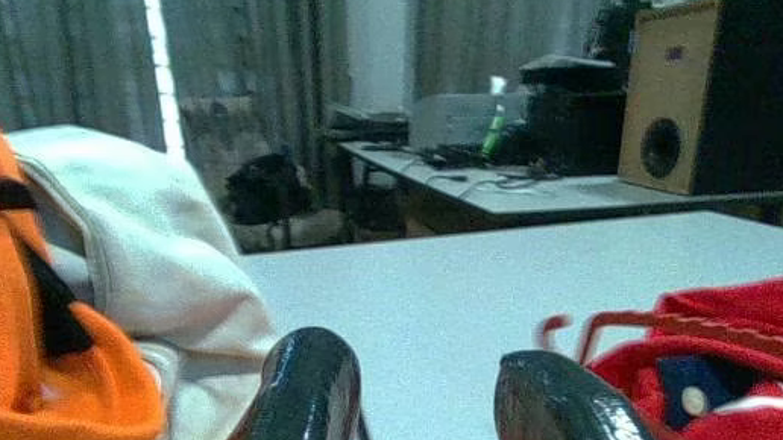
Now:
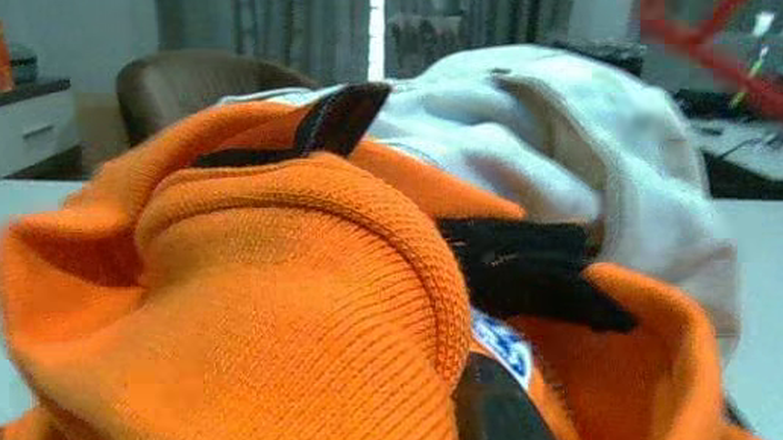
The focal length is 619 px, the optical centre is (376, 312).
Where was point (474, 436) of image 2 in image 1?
on the gripper
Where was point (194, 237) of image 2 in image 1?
out of view
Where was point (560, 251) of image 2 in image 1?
moved
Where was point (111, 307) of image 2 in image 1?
out of view
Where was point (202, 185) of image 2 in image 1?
out of view
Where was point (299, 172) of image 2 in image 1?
out of view
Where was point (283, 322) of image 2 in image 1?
out of view
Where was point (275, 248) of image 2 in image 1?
out of view
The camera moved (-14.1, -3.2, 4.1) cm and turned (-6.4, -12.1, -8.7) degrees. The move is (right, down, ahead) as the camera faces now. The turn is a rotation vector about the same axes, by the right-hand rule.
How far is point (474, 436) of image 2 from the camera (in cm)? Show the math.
In image 1: it moves with the camera, so can't triangulate
Depth ≈ 6.5 cm
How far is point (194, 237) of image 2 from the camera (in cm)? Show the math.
In image 1: out of view, so can't triangulate
Depth ≈ 9.5 cm
